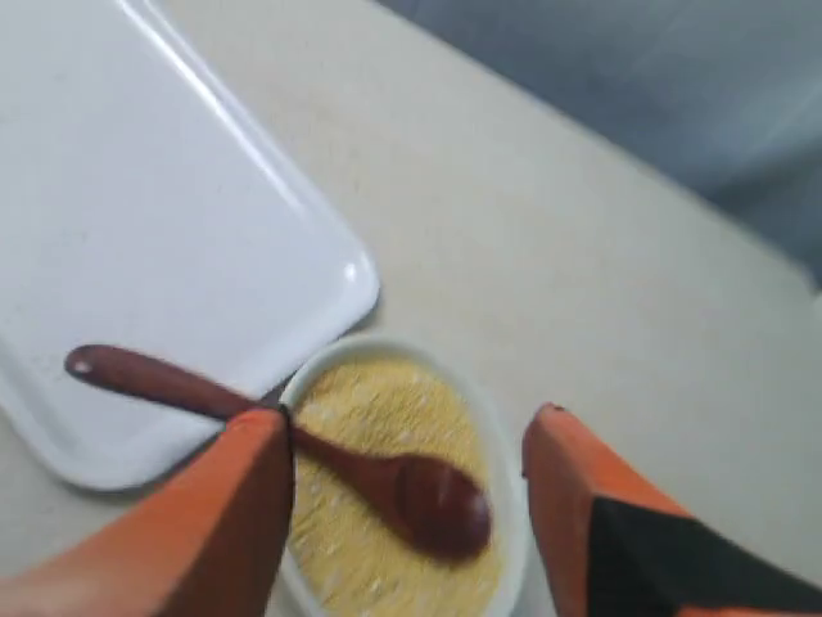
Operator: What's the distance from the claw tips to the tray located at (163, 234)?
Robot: About 23.1 cm from the tray located at (163, 234).
